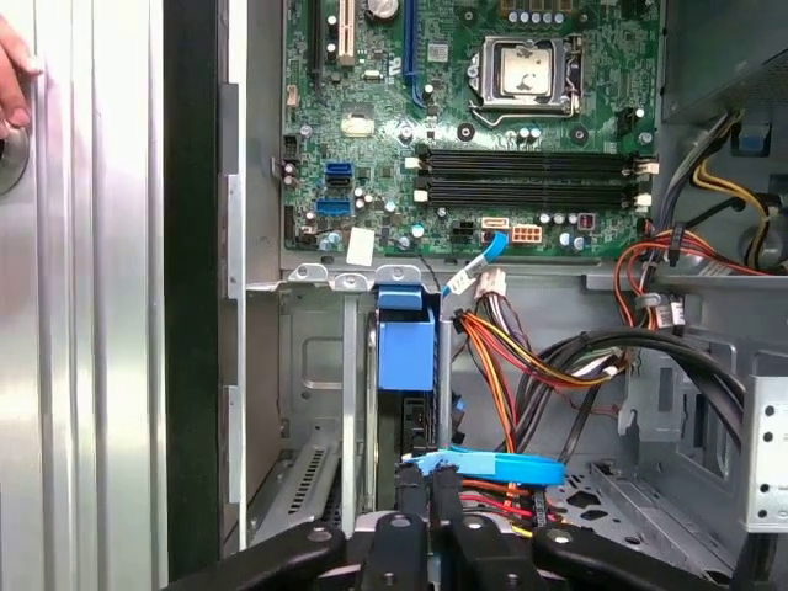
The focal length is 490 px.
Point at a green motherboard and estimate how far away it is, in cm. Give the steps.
Pixel: (450, 122)
Edge pixels: (285, 126), (654, 129)
Size in the image = sqrt((654 - 285)^2 + (129 - 126)^2) = 369 px
Real size: about 24.7 cm
Distance = focal length * real size / size in the image = 490 * 24.7 / 369 = 32.8 cm
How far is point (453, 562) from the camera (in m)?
0.109
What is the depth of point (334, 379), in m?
0.348
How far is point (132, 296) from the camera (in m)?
0.349
